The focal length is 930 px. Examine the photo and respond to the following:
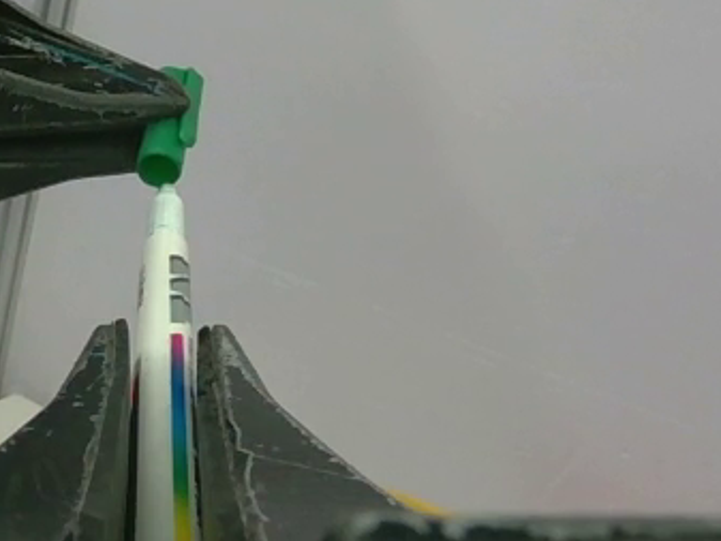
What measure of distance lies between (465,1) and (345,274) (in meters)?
0.250

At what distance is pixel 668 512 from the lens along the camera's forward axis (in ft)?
2.540

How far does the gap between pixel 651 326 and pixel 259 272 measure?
327mm

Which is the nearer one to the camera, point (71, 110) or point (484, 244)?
point (71, 110)

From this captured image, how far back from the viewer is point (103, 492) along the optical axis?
3.20 inches

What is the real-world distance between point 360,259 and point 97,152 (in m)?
0.617

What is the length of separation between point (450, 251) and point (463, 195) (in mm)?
48

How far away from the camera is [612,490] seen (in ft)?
2.575

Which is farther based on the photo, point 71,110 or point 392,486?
point 392,486

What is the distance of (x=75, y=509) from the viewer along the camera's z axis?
0.241 feet

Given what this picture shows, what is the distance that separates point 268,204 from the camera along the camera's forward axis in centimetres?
84.6

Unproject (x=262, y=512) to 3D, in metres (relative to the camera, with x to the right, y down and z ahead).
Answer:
(-0.008, 0.020, 0.076)

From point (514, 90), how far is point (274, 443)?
703 millimetres

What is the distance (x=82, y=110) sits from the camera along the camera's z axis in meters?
0.200

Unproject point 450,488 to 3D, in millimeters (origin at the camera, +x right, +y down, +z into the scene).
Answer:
(72, 186, 827)

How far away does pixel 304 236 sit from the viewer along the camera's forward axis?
2.753 feet

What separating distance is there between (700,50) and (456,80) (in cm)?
17.6

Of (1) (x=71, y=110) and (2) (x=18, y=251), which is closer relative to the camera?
(1) (x=71, y=110)

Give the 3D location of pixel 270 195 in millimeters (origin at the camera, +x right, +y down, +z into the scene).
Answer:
(-84, -69, 844)

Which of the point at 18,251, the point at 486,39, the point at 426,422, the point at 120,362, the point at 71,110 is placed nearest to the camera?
the point at 120,362

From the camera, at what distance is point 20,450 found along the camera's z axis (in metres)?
0.089

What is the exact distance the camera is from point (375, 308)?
2.713 ft

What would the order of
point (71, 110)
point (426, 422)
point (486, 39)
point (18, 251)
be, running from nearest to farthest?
point (71, 110) → point (486, 39) → point (426, 422) → point (18, 251)
